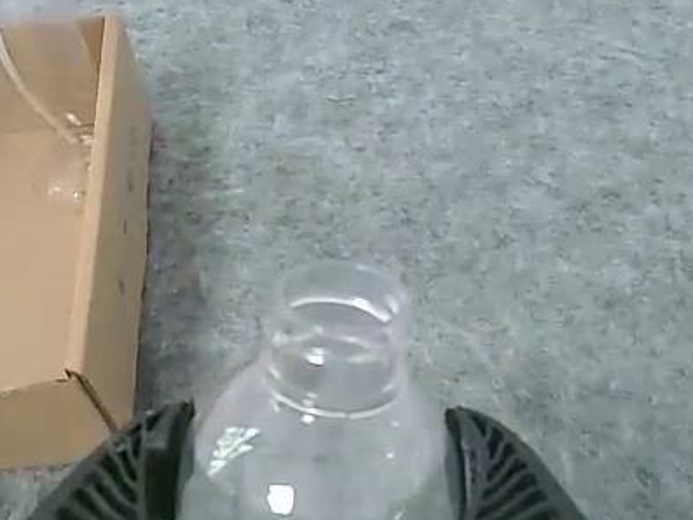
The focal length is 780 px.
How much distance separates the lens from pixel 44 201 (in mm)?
318

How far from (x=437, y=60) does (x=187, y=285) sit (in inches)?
6.17

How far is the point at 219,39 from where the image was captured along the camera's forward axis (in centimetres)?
37.6

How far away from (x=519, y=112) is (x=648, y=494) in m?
0.168

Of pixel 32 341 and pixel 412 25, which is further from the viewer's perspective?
pixel 412 25

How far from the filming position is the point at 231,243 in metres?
0.301

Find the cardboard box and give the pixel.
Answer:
(107, 220)

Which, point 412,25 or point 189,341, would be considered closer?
point 189,341

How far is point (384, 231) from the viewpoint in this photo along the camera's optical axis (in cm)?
30.2

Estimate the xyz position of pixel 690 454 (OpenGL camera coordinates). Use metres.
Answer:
(0.107, -0.060, -0.244)

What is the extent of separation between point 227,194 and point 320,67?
0.270 feet

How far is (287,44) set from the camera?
371 millimetres

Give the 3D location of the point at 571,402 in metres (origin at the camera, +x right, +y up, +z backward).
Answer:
(0.073, -0.046, -0.256)

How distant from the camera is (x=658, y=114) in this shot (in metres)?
0.336

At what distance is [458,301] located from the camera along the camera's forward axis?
0.281m

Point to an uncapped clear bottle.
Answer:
(322, 519)

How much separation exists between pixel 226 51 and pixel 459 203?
0.140 meters

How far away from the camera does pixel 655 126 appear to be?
331 mm
